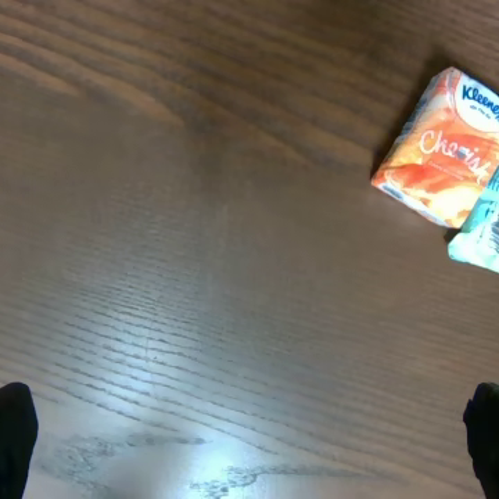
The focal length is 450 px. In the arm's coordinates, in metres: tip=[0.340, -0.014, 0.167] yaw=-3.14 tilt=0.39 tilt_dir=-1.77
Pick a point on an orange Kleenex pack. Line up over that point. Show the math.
Orange Kleenex pack: pixel (448, 147)
Where the gripper would land: (220, 286)
Offset right in the image ≈ 0.121 m
Offset up in the image ≈ 0.081 m
Image right, in the arm's axes = (cos(yaw), sin(yaw)) = (cos(-3.14), sin(-3.14)) = (-1.000, -0.002)
Image up, in the arm's axes = (-sin(yaw), cos(yaw)) = (0.002, -1.000)
Move = offset right * image right + offset up * image up = 0.121 * (-1.000, -0.002) + 0.081 * (0.002, -1.000) = (-0.121, -0.081) m
Target = tip + move = (0.340, -0.014) + (-0.121, -0.081) = (0.219, -0.095) m
Distance to move = sqrt((-0.121)^2 + (-0.081)^2) = 0.146 m
Lined up before moving (within 0.02 m)? 0.146 >= 0.02, so no
